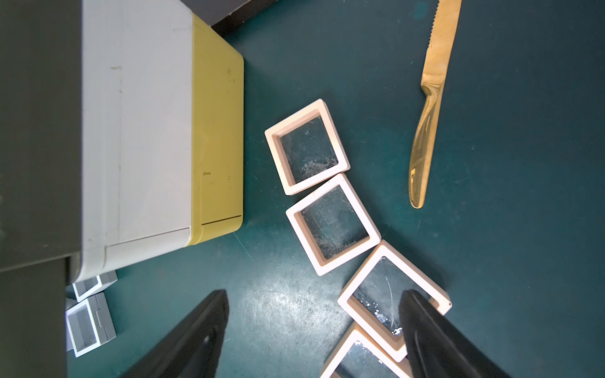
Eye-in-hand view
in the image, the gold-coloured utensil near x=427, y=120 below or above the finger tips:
Above.
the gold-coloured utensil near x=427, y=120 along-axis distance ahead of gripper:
13.8 centimetres.
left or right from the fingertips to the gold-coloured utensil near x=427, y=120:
Right.
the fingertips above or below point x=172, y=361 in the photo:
Above.
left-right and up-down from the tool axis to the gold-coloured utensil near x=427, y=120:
Right 10.4 centimetres, up 5.1 centimetres.
